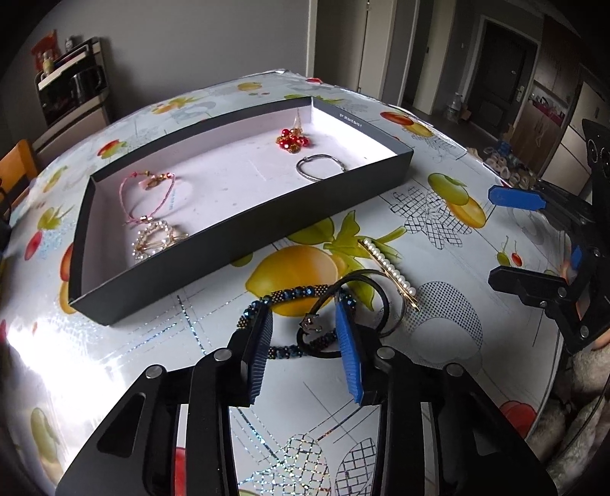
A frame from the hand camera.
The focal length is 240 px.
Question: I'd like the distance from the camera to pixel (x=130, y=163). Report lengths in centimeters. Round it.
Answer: 19 centimetres.

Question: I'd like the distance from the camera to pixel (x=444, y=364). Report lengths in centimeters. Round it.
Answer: 12 centimetres.

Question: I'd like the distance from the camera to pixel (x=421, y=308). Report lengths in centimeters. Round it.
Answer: 14 centimetres.

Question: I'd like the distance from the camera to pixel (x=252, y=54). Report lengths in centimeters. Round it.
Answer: 103 centimetres.

